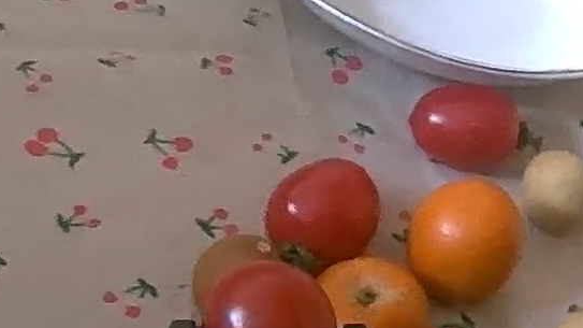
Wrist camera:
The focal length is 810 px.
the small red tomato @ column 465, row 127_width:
3.4 centimetres.
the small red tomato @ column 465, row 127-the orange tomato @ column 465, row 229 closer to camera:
The orange tomato.
